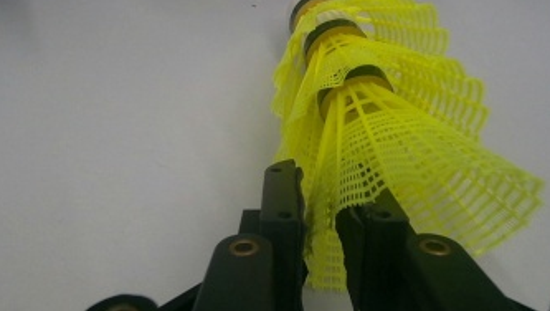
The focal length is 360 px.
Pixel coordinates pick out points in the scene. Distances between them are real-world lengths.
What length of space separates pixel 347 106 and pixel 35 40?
6.09 inches

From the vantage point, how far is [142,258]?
116 mm

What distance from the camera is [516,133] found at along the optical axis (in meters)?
0.161

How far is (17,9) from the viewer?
7.06 inches

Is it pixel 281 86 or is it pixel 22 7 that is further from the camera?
pixel 22 7

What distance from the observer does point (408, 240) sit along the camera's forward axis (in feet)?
0.231

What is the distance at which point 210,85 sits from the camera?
0.162 m

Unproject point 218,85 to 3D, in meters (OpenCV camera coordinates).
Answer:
(-0.025, -0.031, 0.163)

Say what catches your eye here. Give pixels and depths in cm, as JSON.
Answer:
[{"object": "shuttlecocks", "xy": [390, 118], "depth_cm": 8.5}]

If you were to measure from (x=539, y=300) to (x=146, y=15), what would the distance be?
0.208 metres

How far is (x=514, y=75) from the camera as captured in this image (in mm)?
185

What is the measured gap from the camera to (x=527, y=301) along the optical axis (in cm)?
11.7

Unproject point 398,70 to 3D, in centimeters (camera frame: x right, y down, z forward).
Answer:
(3.8, -2.6, 11.0)

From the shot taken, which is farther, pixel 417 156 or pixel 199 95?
pixel 199 95

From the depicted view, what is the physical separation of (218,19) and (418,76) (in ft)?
0.388

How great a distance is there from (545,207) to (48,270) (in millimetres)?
183

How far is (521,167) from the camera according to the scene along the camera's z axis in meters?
0.148

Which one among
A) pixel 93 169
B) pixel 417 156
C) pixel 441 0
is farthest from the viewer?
pixel 441 0
